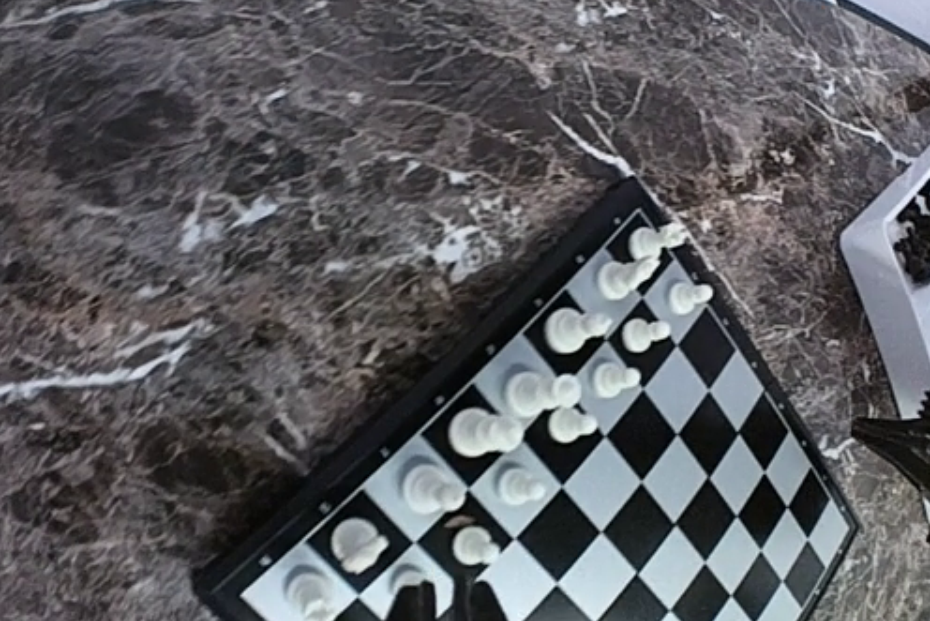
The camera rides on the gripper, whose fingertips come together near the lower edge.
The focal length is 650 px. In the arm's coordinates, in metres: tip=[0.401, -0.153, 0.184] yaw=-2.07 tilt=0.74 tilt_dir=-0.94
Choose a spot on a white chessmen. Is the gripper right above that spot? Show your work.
White chessmen: at (525, 391)
Where the gripper would land: (297, 501)
Error right in the image ≈ 0.098 m
Error up in the image ≈ 0.043 m
Image right, in the arm's axes = (cos(yaw), sin(yaw)) = (cos(-2.07), sin(-2.07)) = (-0.479, -0.878)
Image up, in the arm's axes = (-sin(yaw), cos(yaw)) = (0.878, -0.479)
Move = error right × image right + error up × image up = 0.098 × (-0.479, -0.878) + 0.043 × (0.878, -0.479) = (-0.009, -0.107) m
Goal = tip + move = (0.401, -0.153) + (-0.009, -0.107) = (0.392, -0.260) m
Distance to move = √((-0.009)² + (-0.107)²) = 0.107 m
Lined up (within 0.02 m)? 0.107 ≥ 0.02, so no
